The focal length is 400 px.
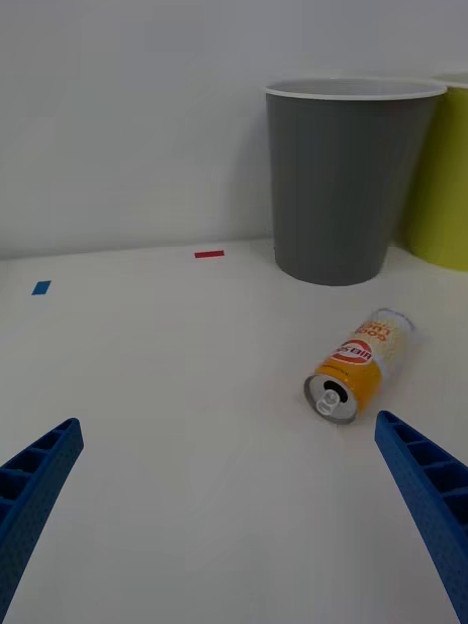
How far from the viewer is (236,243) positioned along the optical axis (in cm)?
65.5

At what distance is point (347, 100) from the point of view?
15.36 inches

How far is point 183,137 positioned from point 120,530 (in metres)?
0.49

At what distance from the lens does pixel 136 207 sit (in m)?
0.61

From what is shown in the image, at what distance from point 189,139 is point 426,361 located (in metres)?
0.42

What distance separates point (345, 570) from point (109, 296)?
1.355 feet

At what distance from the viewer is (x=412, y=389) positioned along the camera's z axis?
0.37m

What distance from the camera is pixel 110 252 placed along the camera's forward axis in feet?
2.12

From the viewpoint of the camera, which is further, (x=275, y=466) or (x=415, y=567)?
(x=275, y=466)

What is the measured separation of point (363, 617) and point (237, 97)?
56.6cm

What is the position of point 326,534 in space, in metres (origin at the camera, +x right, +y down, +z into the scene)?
(0.062, 0.149, 0.264)

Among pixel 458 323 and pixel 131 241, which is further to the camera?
pixel 131 241

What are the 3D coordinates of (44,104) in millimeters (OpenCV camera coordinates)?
(-248, -272, 515)

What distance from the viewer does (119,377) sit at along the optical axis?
0.40 meters

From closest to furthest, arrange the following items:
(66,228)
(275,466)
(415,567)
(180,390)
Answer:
1. (415,567)
2. (275,466)
3. (180,390)
4. (66,228)

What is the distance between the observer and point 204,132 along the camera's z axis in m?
0.56

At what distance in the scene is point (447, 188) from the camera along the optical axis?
1.688 feet

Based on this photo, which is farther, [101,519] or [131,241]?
[131,241]

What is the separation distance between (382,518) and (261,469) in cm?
9.1

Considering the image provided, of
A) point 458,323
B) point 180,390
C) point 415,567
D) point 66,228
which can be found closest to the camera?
point 415,567

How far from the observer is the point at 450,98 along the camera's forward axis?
465 mm

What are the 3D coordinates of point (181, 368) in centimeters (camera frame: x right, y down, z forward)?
(-5.4, 5.8, 40.6)

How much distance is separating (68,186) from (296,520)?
1.743 ft
